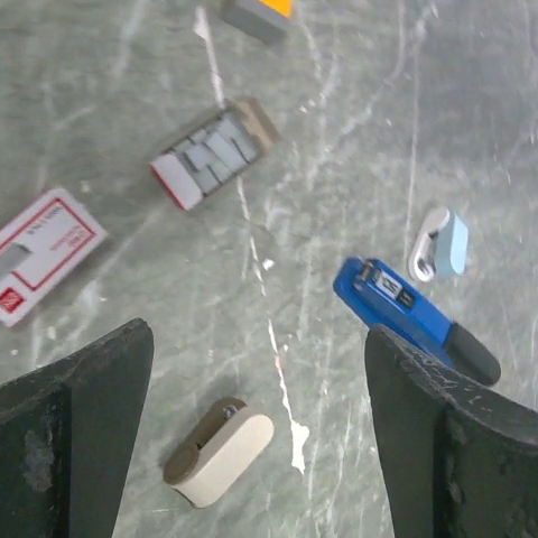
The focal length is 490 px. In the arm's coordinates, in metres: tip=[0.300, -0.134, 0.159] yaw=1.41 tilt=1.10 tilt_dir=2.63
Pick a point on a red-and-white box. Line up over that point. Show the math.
Red-and-white box: at (9, 274)
Where the gripper would land: (114, 324)
Offset right in the picture ~ -0.057 m
Offset up in the picture ~ 0.024 m
Picture right, in the arm's axes = (cos(yaw), sin(yaw)) = (cos(1.41), sin(1.41)) = (0.160, 0.987)
Picture up, in the arm's axes = (-sin(yaw), cos(yaw)) = (-0.987, 0.160)
Move = offset right * picture right + offset up * picture up = -0.057 * (0.160, 0.987) + 0.024 * (-0.987, 0.160) = (-0.033, -0.052) m
New position = tip + move = (0.300, -0.134) + (-0.033, -0.052) = (0.267, -0.186) m
Distance to move = sqrt((-0.033)**2 + (-0.052)**2) = 0.062 m
Already lined up (within 0.02 m)? 0.062 >= 0.02, so no
